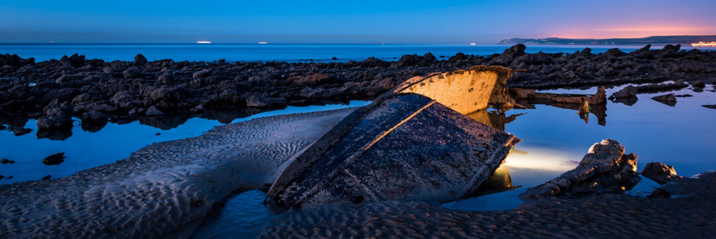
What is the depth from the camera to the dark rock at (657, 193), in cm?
453.9
